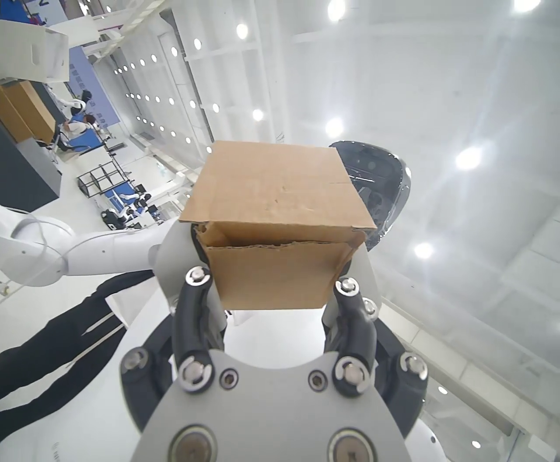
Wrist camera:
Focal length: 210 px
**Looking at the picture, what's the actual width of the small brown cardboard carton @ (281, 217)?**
I'd put it at 77 millimetres.

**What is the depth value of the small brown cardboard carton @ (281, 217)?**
Roughly 90 millimetres.

